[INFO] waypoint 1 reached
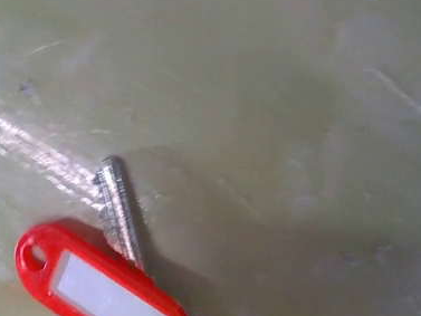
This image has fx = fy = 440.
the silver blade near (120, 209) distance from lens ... 0.101 m.
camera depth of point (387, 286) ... 0.099 m.
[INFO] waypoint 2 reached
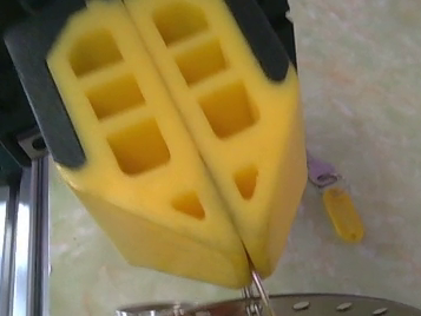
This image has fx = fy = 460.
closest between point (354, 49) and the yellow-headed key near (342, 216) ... The yellow-headed key near (342, 216).
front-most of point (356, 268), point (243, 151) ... Point (243, 151).
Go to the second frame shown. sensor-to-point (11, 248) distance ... 0.340 m.
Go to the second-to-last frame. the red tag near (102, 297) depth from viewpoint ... 0.101 m.
